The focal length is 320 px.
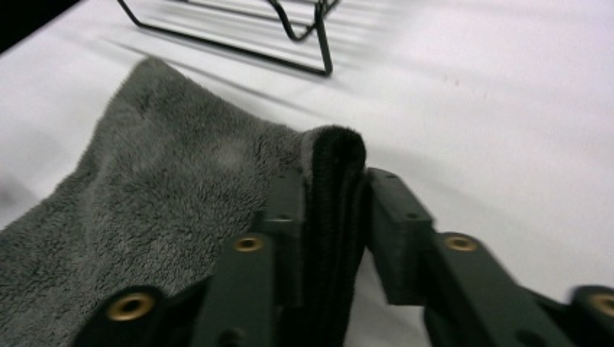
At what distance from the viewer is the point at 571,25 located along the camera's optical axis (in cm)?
15.9

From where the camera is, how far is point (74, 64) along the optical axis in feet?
0.83

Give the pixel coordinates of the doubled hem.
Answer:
(332,181)

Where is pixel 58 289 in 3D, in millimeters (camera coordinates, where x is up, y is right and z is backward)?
(-41, -87, -110)

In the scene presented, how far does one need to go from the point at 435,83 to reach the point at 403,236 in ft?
0.37

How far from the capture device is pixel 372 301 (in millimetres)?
109

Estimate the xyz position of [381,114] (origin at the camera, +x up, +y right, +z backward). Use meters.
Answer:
(0.029, 0.037, -0.154)

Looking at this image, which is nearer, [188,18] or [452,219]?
[452,219]

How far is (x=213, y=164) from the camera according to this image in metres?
0.14

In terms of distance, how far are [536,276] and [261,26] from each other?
0.21 meters

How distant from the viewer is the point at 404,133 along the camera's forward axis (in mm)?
145

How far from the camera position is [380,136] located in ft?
0.48

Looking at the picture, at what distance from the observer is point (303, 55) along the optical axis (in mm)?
193

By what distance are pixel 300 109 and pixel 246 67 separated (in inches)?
2.25

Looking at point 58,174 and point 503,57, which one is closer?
point 503,57

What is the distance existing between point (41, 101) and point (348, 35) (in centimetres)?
22.9

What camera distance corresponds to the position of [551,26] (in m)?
0.16

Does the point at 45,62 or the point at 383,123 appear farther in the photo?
the point at 45,62
